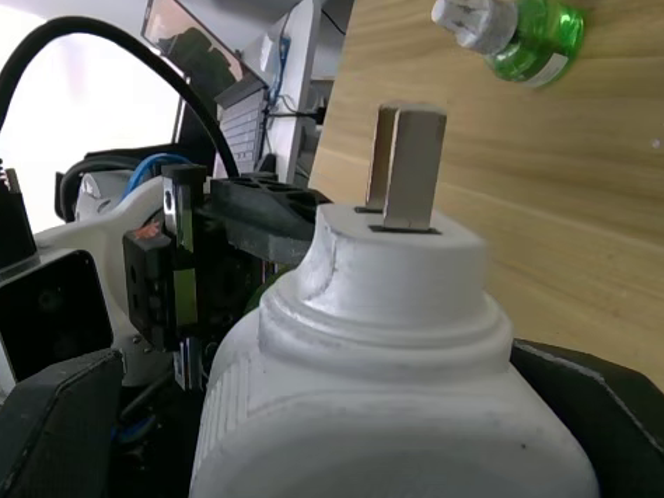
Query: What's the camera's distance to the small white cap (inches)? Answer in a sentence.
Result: Measured from the camera, the small white cap is 11.2 inches away.
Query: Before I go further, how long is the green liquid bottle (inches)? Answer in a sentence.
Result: Measured end to end, the green liquid bottle is approximately 3.2 inches.
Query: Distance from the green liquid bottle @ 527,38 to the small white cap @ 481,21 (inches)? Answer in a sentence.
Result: The actual distance between the small white cap @ 481,21 and the green liquid bottle @ 527,38 is close to 1.1 inches.
